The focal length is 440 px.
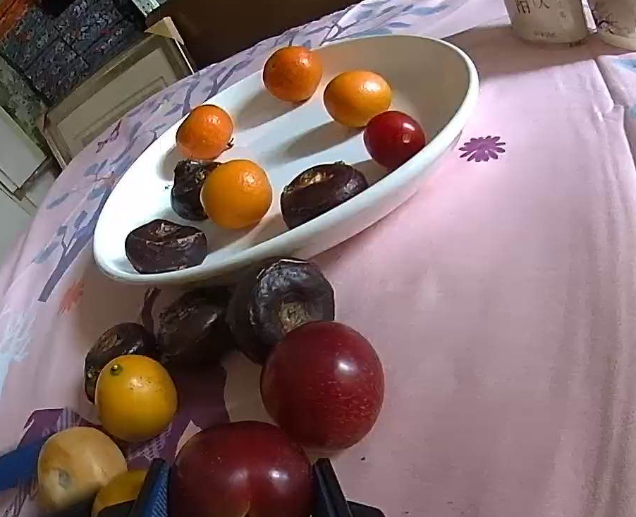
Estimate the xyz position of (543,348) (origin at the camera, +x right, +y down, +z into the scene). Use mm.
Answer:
(75, 25, 127)

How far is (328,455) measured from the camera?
0.433 feet

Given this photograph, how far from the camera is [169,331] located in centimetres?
17.7

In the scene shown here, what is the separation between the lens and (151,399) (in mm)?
154

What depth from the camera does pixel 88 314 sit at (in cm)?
26.6

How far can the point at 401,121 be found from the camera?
0.638ft

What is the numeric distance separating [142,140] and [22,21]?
126.2 centimetres

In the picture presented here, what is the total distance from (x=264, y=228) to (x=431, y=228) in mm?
86

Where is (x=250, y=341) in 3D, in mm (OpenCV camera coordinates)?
(-23, 29, 148)

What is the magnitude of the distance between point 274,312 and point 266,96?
25.5 cm

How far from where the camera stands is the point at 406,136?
0.19 metres

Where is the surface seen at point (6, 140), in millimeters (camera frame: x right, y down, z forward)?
(-1057, -494, 1227)

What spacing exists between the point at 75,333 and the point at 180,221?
10.6 centimetres

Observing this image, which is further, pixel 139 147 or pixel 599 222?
pixel 139 147

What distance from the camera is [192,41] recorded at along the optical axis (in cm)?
112.1

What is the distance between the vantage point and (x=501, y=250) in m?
0.16

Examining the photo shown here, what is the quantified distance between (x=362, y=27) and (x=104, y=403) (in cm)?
44.0

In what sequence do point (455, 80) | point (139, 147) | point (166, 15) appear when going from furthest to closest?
1. point (166, 15)
2. point (139, 147)
3. point (455, 80)

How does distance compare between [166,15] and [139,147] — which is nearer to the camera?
[139,147]

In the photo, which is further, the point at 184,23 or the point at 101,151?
the point at 184,23

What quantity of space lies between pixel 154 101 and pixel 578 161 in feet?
1.86

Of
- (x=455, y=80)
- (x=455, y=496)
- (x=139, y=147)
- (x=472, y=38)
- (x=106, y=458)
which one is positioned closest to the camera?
(x=455, y=496)

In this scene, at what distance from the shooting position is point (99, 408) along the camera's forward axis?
6.02 inches
